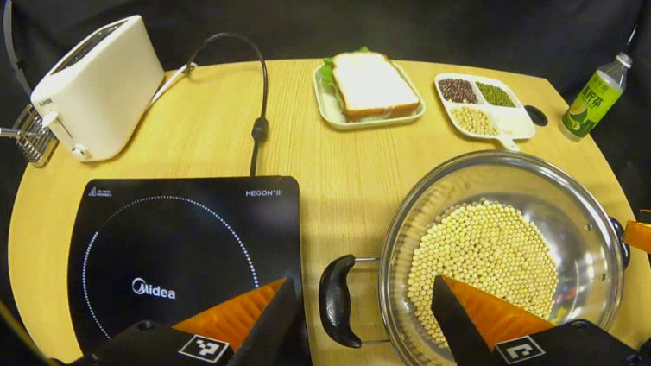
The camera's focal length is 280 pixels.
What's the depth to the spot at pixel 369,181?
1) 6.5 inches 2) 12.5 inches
2) 12.5 inches

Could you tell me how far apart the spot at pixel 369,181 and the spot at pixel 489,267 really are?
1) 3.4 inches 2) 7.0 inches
2) 7.0 inches

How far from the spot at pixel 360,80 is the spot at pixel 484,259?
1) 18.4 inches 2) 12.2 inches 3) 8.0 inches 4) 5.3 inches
2) 12.2 inches

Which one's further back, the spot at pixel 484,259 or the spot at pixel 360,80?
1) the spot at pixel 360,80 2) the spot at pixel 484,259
1) the spot at pixel 360,80

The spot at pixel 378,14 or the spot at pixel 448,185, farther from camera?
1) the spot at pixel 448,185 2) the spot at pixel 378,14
2) the spot at pixel 378,14

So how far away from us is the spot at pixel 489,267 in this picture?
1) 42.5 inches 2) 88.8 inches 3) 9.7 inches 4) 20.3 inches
3) 9.7 inches

